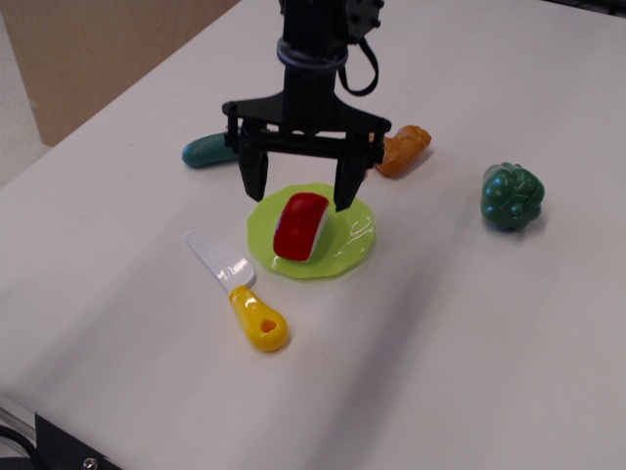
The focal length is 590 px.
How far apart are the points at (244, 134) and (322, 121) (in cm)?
5.1
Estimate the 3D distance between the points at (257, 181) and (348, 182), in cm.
5.9
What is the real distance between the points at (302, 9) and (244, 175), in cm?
11.7
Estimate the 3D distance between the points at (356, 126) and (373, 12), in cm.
6.6
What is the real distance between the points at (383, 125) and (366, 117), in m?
0.013
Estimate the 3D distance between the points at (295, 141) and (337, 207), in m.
0.055
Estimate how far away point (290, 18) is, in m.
0.312
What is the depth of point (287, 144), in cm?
37.3
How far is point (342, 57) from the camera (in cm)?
32.5
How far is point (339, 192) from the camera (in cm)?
38.7
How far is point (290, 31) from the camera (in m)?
0.317
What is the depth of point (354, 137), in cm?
36.9
